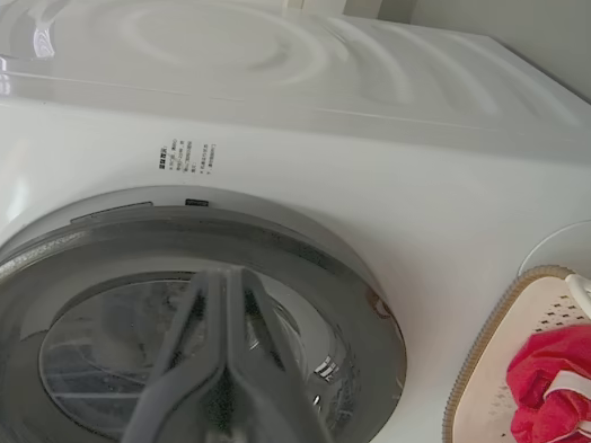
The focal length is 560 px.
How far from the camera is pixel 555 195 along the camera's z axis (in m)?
0.56

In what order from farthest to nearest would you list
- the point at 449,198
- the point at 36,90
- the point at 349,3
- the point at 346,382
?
the point at 349,3
the point at 346,382
the point at 449,198
the point at 36,90

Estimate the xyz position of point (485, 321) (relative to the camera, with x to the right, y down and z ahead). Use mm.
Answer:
(203, 110, 638)

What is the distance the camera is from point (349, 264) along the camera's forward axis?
0.51 m

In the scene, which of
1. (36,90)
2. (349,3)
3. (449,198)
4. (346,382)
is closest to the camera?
(36,90)

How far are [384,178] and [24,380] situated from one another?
1.430 feet

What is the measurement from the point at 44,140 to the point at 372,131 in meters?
0.29

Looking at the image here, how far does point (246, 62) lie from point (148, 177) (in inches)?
8.23

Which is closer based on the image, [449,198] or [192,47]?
[449,198]

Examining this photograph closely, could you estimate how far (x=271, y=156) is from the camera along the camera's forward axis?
49.2 cm

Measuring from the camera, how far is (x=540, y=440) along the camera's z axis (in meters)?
0.58

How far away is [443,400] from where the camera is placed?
70.5 centimetres

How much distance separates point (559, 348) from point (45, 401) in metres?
0.56

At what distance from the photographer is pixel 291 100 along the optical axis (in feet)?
1.79

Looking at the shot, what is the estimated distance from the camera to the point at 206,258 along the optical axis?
1.550ft

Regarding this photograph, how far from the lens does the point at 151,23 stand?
0.69 meters

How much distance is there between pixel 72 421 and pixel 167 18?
53.1 cm

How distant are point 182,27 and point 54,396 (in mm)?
483

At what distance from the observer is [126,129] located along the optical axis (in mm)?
457

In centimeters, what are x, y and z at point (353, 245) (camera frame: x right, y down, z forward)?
(5.4, 2.4, 55.7)

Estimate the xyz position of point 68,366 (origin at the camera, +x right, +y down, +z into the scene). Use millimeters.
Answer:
(-269, 173, 618)

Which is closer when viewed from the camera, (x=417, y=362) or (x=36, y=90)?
(x=36, y=90)

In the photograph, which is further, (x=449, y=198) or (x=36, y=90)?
(x=449, y=198)
